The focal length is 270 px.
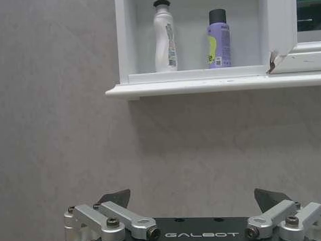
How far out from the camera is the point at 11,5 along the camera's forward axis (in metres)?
0.502

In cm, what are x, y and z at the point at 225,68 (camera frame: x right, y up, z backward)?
(9.1, 7.3, -37.4)

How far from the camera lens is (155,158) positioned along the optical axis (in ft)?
1.527

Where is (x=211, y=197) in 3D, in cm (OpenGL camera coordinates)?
(8.8, -13.2, -45.1)

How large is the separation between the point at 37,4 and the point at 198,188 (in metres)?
0.425

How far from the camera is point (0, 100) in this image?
514mm

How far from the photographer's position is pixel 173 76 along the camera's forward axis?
0.387 meters

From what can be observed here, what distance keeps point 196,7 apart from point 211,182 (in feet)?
0.950

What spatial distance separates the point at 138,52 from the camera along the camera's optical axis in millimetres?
452

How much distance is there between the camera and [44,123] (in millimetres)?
500

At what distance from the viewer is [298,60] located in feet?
1.112

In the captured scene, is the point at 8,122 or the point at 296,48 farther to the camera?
the point at 8,122

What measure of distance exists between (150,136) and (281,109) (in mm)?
221

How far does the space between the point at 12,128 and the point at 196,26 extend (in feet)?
1.240

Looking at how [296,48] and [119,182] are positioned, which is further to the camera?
[119,182]

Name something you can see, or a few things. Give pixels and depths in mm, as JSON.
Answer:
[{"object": "white bottle", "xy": [165, 37], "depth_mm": 401}]

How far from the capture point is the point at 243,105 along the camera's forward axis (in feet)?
1.427
